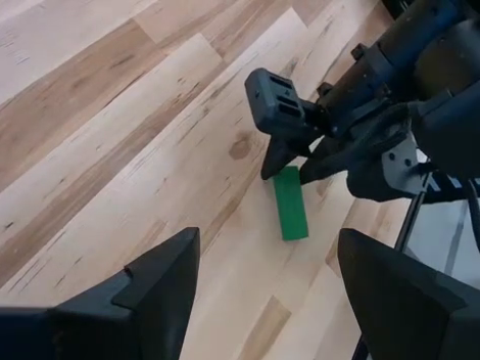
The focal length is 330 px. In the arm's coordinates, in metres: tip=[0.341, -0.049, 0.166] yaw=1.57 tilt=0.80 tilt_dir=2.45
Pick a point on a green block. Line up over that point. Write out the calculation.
Green block: at (291, 211)
Where the gripper would land: (132, 257)
Gap right in the image ≈ 0.153 m
Gap up in the image ≈ 0.048 m
Image right, in the arm's axes = (cos(yaw), sin(yaw)) = (cos(1.57), sin(1.57)) = (0.001, 1.000)
Image up, in the arm's axes = (-sin(yaw), cos(yaw)) = (-1.000, 0.001)
Move = gap right × image right + gap up × image up = 0.153 × (0.001, 1.000) + 0.048 × (-1.000, 0.001) = (-0.048, 0.153) m
Goal = tip + move = (0.341, -0.049) + (-0.048, 0.153) = (0.293, 0.104) m
Length of the move = √((-0.048)² + 0.153²) = 0.160 m
Lined up before moving (within 0.02 m)? 0.160 ≥ 0.02, so no
